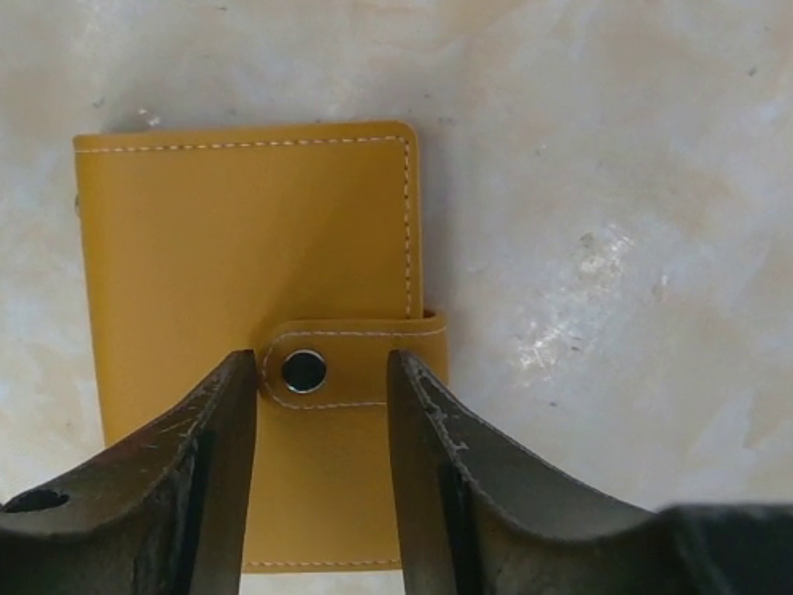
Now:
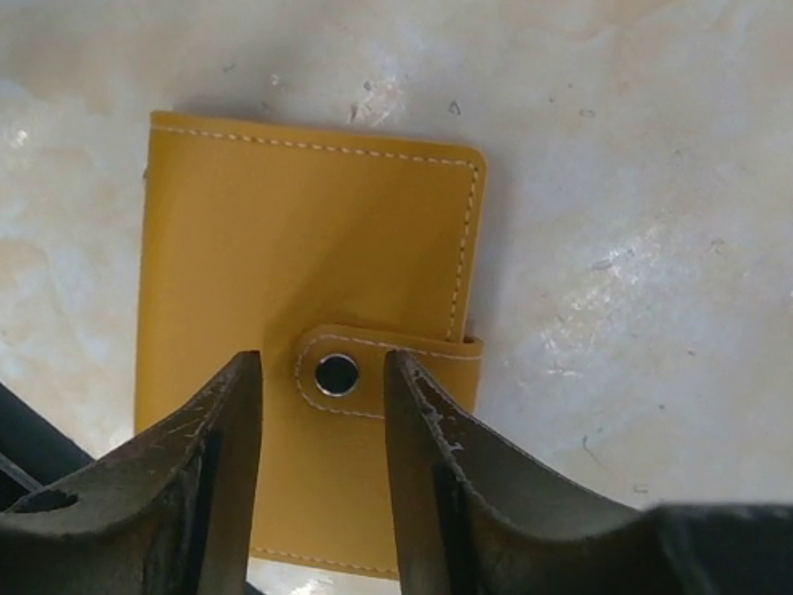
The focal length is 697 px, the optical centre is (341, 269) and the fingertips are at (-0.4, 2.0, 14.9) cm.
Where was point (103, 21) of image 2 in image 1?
out of view
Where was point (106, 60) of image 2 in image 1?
out of view
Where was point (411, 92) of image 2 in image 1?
[274, 113]
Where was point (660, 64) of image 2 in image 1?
[510, 69]
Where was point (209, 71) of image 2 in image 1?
[81, 107]
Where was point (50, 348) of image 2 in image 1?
out of view
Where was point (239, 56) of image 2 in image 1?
[109, 91]
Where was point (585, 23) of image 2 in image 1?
[434, 35]
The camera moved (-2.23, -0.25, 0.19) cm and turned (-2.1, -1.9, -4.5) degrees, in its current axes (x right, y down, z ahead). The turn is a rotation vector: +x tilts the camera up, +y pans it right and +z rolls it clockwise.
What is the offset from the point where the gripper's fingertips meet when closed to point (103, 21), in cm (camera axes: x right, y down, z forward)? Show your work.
Match in image 1: out of view, so can't triangulate
Depth by eye ≈ 16.3 cm
Right of the camera = (x - centre x) × depth / focal length = (103 - 341) × 16.3 / 697 = -5.6 cm
Down from the camera = (y - centre y) × depth / focal length = (21 - 269) × 16.3 / 697 = -5.8 cm
From the fingertips = (right, down, depth) - fingertips = (-5.6, -5.8, 16.3) - (-0.4, 2.0, 14.9) = (-5.2, -7.8, 1.4) cm
Between the fingers? no
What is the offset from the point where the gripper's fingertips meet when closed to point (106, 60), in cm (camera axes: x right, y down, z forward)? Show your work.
Match in image 1: out of view, so can't triangulate
Depth by eye ≈ 16.5 cm
Right of the camera = (x - centre x) × depth / focal length = (106 - 341) × 16.5 / 697 = -5.6 cm
Down from the camera = (y - centre y) × depth / focal length = (60 - 269) × 16.5 / 697 = -4.9 cm
From the fingertips = (right, down, depth) - fingertips = (-5.6, -4.9, 16.5) - (-0.4, 2.0, 14.9) = (-5.2, -6.9, 1.6) cm
Between the fingers? no
